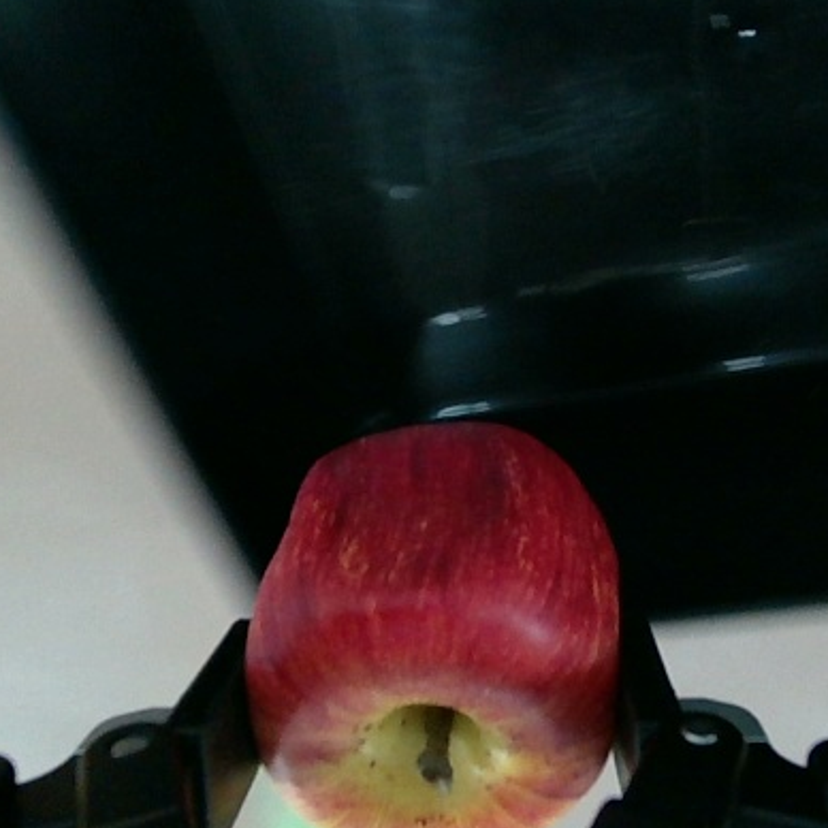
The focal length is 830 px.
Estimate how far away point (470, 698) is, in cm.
12.6
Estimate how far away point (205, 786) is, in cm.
12.0
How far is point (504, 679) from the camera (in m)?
0.125
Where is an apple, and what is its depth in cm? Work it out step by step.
Pixel: (432, 651)
Edge pixels: (250, 632), (617, 632)
Size in pixels = 617 - 250 = 367 px
True size ≈ 6.0 cm
Distance from the camera = focal length * true size / size in pixels = 830 * 6.0 / 367 = 13.6 cm
